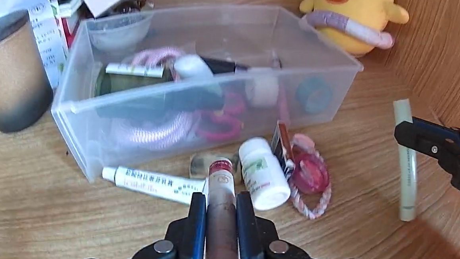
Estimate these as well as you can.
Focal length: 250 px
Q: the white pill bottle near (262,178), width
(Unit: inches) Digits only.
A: 1.1
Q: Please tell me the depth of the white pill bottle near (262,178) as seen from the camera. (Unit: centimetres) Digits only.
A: 16.3
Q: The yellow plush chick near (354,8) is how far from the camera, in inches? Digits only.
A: 11.7
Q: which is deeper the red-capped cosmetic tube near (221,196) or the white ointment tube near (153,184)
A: white ointment tube
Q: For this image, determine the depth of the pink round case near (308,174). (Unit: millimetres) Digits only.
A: 182
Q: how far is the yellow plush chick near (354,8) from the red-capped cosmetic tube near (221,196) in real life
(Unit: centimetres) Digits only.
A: 35.3
